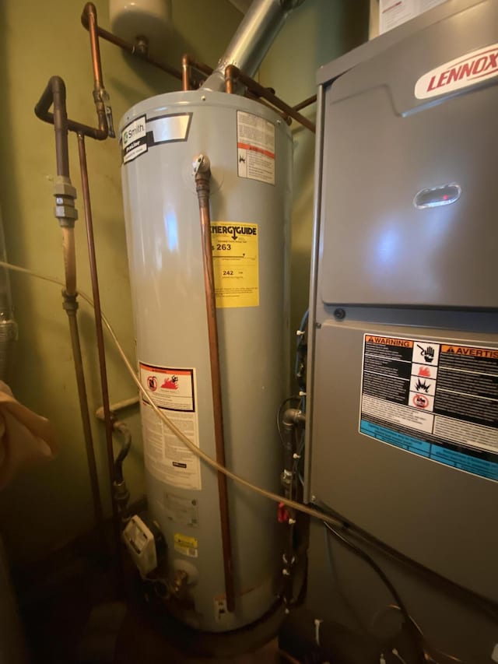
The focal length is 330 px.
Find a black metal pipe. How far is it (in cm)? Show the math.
Location: (56, 120)
Edges: (50, 79), (64, 177)
Span in pixels = sqrt((64 - 50)^2 + (177 - 79)^2) = 99 px
True span ≈ 26.9 cm
Depth = focal length * true span / span in pixels = 330 * 26.9 / 99 = 89.7 cm
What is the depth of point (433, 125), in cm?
57.5
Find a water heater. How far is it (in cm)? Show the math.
Location: (186, 346)
Edges: (201, 93), (221, 630)
Span in pixels = sqrt((221 - 201)^2 + (630 - 93)^2) = 537 px
True span ≈ 143.9 cm
Depth = focal length * true span / span in pixels = 330 * 143.9 / 537 = 88.4 cm
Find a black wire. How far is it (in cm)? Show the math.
Location: (387, 584)
Edges: (324, 521), (425, 661)
Span in pixels = sqrt((425 - 324)^2 + (661 - 521)^2) = 173 px
True span ≈ 38.5 cm
Depth = focal length * true span / span in pixels = 330 * 38.5 / 173 = 73.4 cm
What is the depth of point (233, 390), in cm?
90.6
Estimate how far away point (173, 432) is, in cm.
91.9
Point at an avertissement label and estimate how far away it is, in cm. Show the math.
Location: (159, 435)
Edges: (164, 367), (177, 485)
Span in pixels = sqrt((177 - 164)^2 + (485 - 367)^2) = 119 px
True span ≈ 33.2 cm
Depth = focal length * true span / span in pixels = 330 * 33.2 / 119 = 92.1 cm
